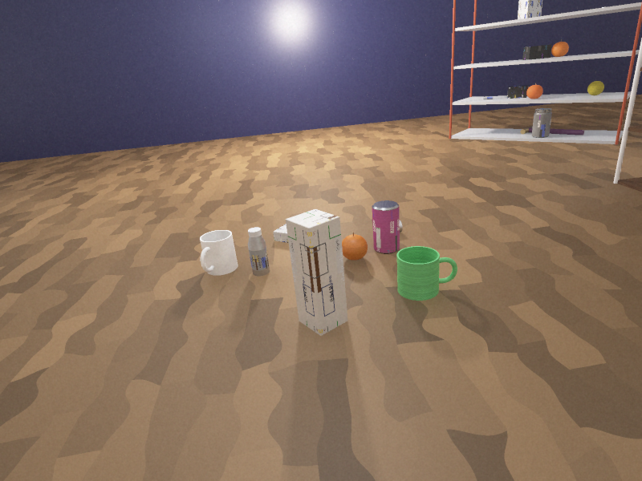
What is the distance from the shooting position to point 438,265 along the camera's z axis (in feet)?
2.64

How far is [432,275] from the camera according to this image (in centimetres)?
79.6

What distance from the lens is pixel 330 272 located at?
70.9 cm

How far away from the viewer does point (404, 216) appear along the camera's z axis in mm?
1258

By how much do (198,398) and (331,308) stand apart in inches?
10.39

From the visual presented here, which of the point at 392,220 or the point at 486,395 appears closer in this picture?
the point at 486,395

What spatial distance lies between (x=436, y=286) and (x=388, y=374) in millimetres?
252

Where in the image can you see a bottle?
(258,252)

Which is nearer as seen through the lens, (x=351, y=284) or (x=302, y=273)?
(x=302, y=273)

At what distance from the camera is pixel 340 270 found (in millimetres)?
724

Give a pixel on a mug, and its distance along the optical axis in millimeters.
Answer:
(218, 252), 976 millimeters

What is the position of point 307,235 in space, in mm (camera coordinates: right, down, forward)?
(-22, -8, 662)

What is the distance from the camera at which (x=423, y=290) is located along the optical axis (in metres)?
0.80

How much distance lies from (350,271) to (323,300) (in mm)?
250

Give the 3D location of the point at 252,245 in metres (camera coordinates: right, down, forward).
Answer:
(-0.159, 0.012, 0.946)

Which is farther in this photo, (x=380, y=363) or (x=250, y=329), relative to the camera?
(x=250, y=329)

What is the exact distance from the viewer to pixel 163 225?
4.542 feet

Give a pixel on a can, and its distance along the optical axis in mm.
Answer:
(386, 227), 990 mm

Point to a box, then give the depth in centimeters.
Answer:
(318,269), 68.9 centimeters

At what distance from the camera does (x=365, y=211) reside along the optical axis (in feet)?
4.37
